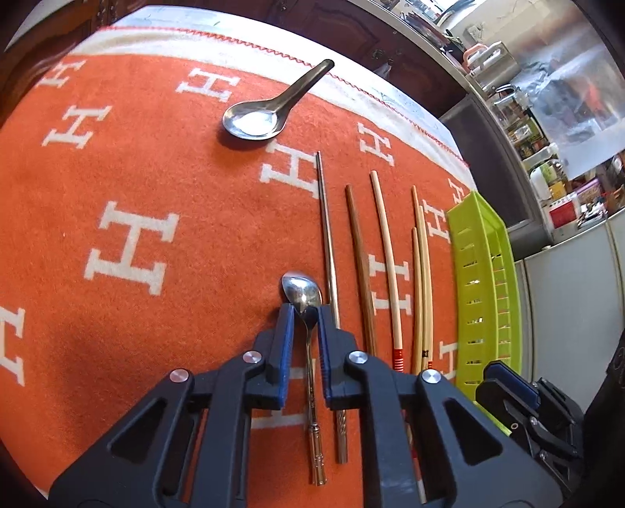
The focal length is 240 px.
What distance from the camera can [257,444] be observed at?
94 mm

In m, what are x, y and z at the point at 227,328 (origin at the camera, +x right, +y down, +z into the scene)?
(-0.039, 0.041, 0.111)

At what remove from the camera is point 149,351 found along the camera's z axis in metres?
0.09

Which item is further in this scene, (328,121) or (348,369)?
(328,121)

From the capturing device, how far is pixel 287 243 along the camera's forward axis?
0.14m

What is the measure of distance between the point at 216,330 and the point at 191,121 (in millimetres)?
137

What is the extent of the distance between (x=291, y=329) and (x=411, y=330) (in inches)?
4.53

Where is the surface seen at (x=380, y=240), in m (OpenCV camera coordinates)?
(0.058, -0.005, 0.181)

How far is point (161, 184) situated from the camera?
4.59 inches

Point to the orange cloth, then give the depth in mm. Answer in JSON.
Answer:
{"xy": [156, 175], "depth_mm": 116}

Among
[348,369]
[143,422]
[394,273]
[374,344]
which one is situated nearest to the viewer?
[143,422]

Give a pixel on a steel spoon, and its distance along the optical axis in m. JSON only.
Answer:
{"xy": [302, 298], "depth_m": 0.126}

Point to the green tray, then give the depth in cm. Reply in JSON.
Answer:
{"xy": [481, 281], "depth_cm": 18.8}

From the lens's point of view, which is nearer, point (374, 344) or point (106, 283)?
point (106, 283)

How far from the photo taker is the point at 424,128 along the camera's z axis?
0.33 metres

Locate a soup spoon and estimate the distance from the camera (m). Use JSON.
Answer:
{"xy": [268, 108], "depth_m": 0.166}

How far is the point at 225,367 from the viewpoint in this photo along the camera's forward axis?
72 millimetres

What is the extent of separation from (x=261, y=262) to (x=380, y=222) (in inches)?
4.11

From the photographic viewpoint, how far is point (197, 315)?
10.6 centimetres

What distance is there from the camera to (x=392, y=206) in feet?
0.67

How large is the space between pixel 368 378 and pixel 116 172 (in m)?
0.16

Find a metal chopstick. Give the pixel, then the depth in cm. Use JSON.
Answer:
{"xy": [329, 242], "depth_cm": 15.4}
